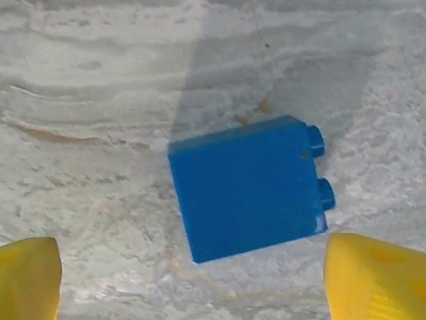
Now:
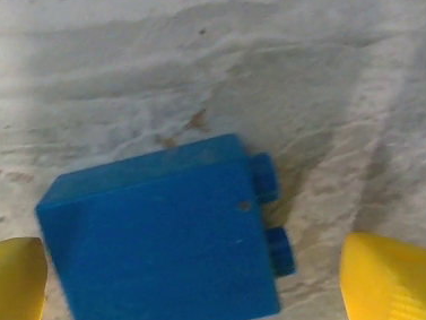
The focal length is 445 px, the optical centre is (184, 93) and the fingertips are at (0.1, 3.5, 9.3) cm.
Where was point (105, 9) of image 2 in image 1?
[204, 30]
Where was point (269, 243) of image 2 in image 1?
[316, 185]
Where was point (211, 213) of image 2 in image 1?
[283, 159]
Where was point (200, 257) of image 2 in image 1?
[273, 192]
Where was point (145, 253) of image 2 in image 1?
[236, 189]
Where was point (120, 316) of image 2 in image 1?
[216, 235]
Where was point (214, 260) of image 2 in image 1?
[282, 194]
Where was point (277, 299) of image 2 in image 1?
[324, 221]
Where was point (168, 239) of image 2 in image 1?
[253, 178]
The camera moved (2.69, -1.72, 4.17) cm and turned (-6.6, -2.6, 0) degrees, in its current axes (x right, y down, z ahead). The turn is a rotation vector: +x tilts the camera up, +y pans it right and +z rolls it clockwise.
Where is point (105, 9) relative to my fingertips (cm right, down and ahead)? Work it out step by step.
Match in image 1: (204, 30)
Lens distortion: small
With the camera's turn undone = (204, 30) rotated by (6.6, 2.6, 0) degrees = (225, -24)
Parallax in x = 225 - 105 = 120 px
Pixels from centre = 225 - 184 = 41 px
Depth = (focal length × move right - pixels from centre × move ahead) / parallax = (445 × 2.69 - 41 × 4.17) / 120 = (1197.05 - 170.97) / 120 = 1026.08 / 120 = 8.6 cm
Right of the camera = (x - centre x) × depth / focal length = (105 - 184) × 8.6 / 445 = -1.5 cm
Down from the camera = (y - centre y) × depth / focal length = (9 - 93) × 8.6 / 445 = -1.6 cm
Offset = (right, down, depth) - fingertips = (-1.5, -1.6, 8.6) - (0.1, 3.5, 9.3) = (-1.6, -5.1, -0.7) cm
Between the fingers? no
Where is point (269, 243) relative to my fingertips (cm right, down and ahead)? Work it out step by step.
Match in image 1: (316, 185)
Lens distortion: small
With the camera's turn undone = (316, 185) rotated by (6.6, 2.6, 0) degrees = (336, 133)
Parallax in y = 133 - 243 = -110 px
Pixels from centre = 133 - 93 = 40 px
Depth = (focal length × move down - pixels from centre × move ahead) / parallax = (445 × (-1.72) - 40 × 4.17) / (-110) = (-765.4 - 166.8) / (-110) = -932.2 / (-110) = 8.5 cm
Right of the camera = (x - centre x) × depth / focal length = (269 - 184) × 8.5 / 445 = 1.6 cm
Down from the camera = (y - centre y) × depth / focal length = (243 - 93) × 8.5 / 445 = 2.9 cm
Offset = (right, down, depth) - fingertips = (1.6, 2.9, 8.5) - (0.1, 3.5, 9.3) = (1.5, -0.6, -0.8) cm
Between the fingers? yes
